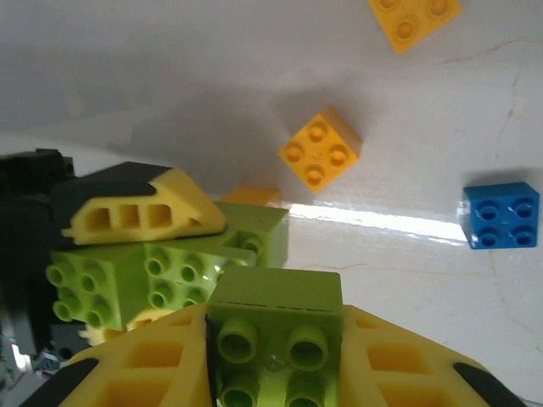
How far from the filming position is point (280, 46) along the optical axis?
0.642ft

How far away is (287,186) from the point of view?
22.8cm

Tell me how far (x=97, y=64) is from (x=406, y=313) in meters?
0.28

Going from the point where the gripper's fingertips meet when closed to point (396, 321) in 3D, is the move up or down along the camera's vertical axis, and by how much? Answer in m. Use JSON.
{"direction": "down", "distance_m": 0.053}

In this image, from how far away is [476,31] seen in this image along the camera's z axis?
166 mm

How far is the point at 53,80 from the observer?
0.25 m

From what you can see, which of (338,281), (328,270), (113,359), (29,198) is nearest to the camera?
(113,359)

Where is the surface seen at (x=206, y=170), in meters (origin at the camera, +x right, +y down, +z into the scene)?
(-0.046, -0.024, 0.241)

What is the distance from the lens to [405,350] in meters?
0.07

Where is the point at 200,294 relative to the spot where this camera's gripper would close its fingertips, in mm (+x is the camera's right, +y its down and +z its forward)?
(-31, 5, 47)

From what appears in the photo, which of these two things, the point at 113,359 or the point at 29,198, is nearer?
the point at 113,359

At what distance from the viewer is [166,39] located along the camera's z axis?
0.701 ft

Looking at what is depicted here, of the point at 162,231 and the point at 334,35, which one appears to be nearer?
the point at 162,231

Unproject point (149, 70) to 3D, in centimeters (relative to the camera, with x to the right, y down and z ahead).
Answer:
(-8.2, -9.0, 22.5)

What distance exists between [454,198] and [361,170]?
0.06 m

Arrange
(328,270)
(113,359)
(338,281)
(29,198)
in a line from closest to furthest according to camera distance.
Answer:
(113,359) → (338,281) → (29,198) → (328,270)

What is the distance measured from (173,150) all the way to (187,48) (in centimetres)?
7.0

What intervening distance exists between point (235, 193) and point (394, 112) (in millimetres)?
110

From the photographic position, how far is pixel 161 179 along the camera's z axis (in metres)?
0.14

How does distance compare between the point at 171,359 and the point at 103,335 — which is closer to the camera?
the point at 171,359

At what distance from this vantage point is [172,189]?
14.2cm

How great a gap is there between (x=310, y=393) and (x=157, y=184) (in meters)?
0.10

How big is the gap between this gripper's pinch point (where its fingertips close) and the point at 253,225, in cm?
7.0

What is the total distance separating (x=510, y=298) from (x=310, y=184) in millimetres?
154

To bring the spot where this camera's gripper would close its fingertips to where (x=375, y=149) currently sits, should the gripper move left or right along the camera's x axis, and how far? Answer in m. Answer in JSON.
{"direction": "right", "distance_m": 0.063}

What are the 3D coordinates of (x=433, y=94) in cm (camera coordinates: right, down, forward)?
(9.0, -6.0, 18.2)

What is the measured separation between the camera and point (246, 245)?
152 mm
